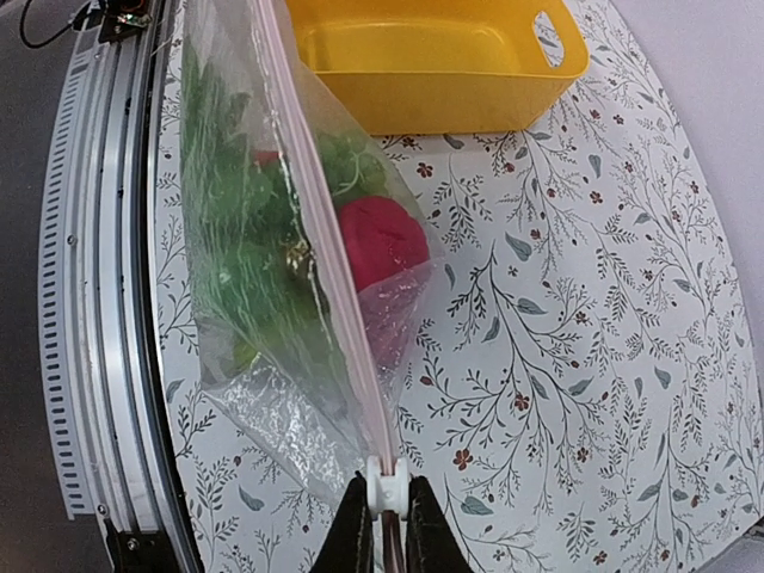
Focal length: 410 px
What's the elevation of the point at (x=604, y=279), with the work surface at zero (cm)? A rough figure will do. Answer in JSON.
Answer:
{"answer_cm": 0}
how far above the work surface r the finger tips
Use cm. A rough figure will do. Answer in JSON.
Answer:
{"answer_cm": 25}
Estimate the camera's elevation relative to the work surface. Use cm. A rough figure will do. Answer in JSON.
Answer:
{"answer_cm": 35}
